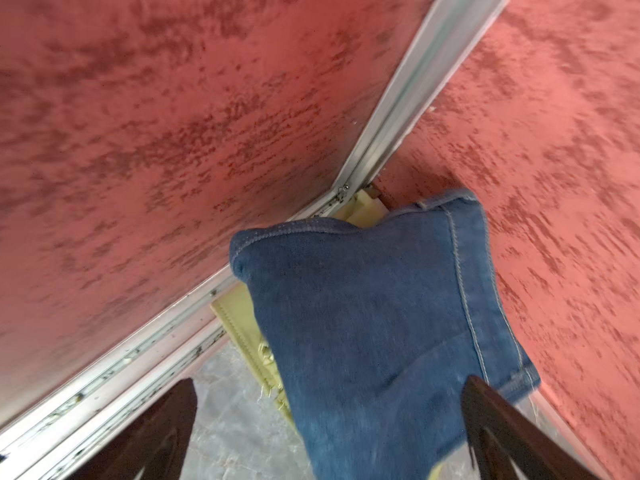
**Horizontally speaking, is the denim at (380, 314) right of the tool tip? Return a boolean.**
true

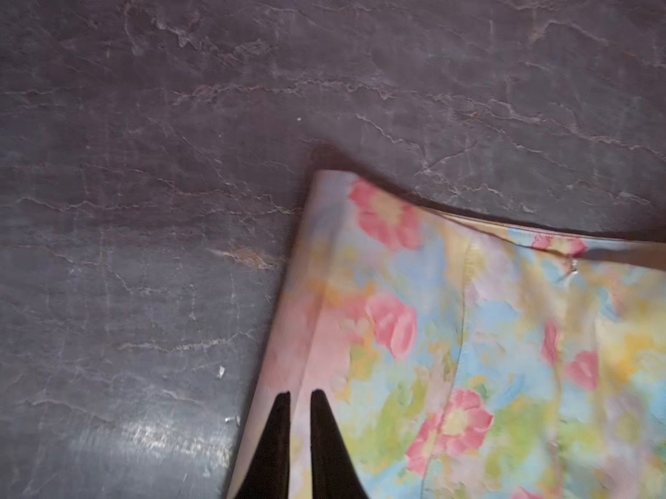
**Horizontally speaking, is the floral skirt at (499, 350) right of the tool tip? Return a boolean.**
true

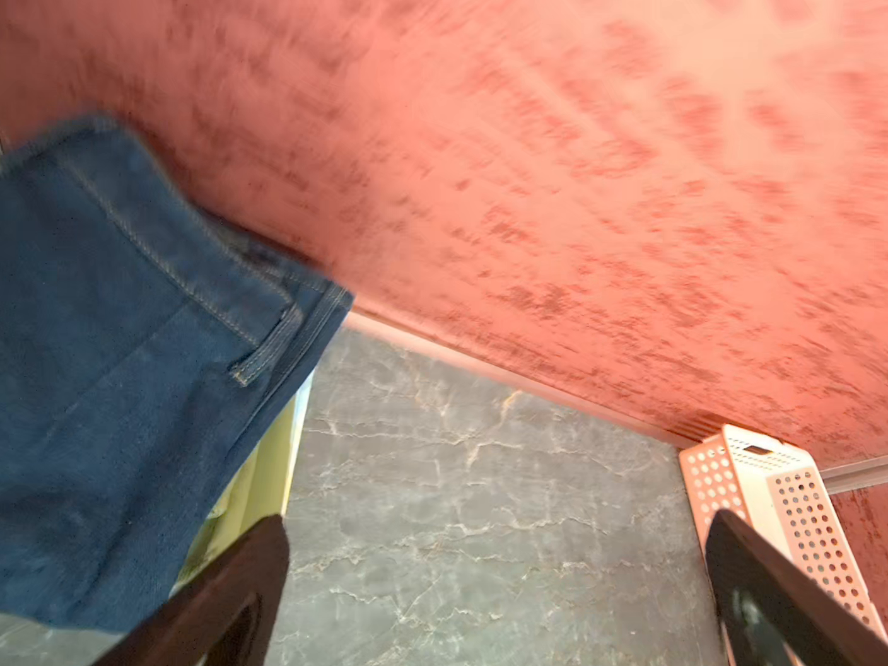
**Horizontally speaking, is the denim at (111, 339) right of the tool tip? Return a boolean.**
false

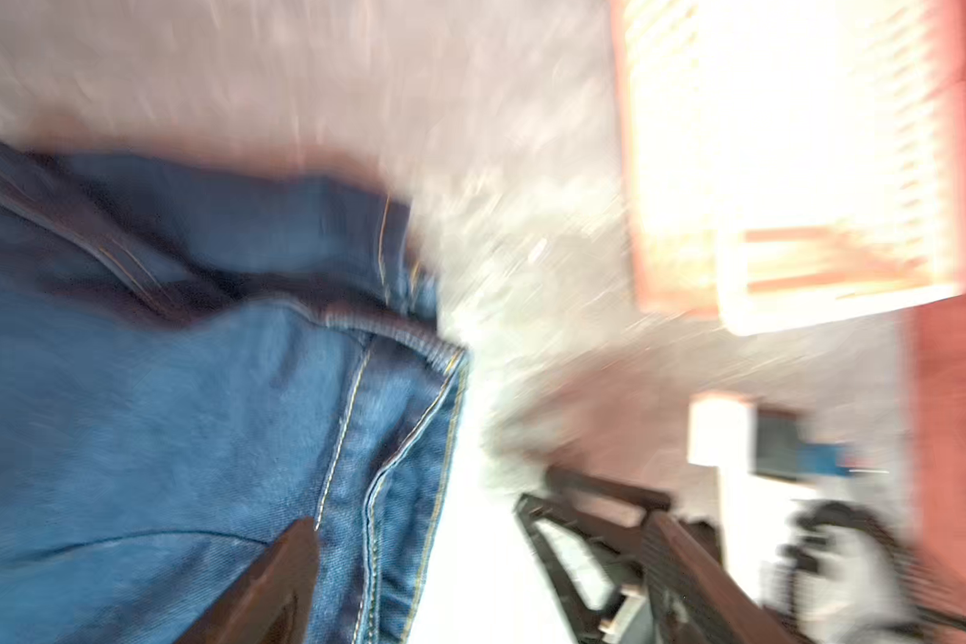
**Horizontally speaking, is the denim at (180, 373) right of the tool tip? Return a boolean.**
false

